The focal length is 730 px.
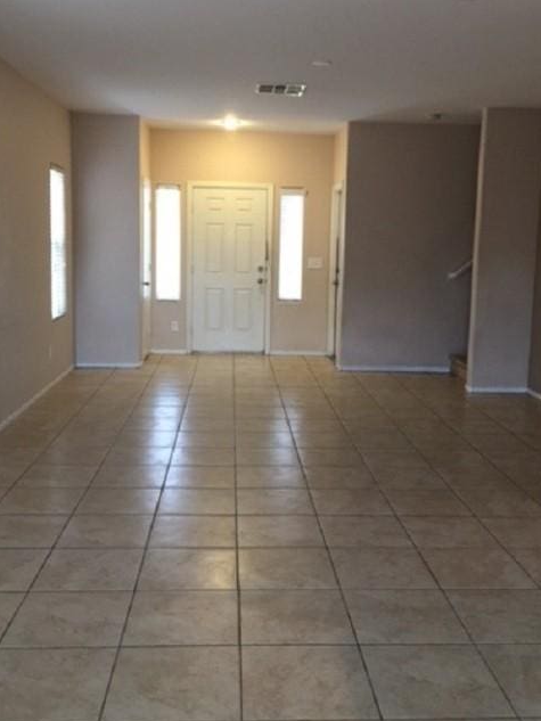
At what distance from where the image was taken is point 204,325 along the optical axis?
8461 millimetres

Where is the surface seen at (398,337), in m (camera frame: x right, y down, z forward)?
(1.32, -0.24, 7.54)

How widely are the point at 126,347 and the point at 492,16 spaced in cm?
482

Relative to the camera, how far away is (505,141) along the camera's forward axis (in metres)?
6.31

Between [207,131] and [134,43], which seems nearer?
[134,43]

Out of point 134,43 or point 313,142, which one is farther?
point 313,142

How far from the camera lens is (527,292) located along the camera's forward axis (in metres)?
6.53

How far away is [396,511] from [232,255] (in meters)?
5.13

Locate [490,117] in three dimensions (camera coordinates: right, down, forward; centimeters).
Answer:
(190, -210, 628)

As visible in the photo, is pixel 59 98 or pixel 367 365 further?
pixel 367 365

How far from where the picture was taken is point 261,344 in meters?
8.52

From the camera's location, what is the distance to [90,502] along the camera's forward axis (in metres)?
3.71

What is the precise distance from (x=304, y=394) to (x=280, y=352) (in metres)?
2.14

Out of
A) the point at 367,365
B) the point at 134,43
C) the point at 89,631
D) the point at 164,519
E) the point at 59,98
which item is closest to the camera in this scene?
the point at 89,631

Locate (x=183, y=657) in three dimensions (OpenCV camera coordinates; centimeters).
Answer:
(-28, 96, 237)

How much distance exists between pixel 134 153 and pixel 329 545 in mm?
5049

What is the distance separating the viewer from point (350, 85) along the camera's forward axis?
5.43 m

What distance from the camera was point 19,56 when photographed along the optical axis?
15.5 feet

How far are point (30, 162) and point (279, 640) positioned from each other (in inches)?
173

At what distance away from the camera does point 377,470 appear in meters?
4.33

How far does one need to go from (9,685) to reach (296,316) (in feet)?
21.3

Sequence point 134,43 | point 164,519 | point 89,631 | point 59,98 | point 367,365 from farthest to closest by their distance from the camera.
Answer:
point 367,365 → point 59,98 → point 134,43 → point 164,519 → point 89,631

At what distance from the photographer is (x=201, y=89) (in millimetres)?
5621
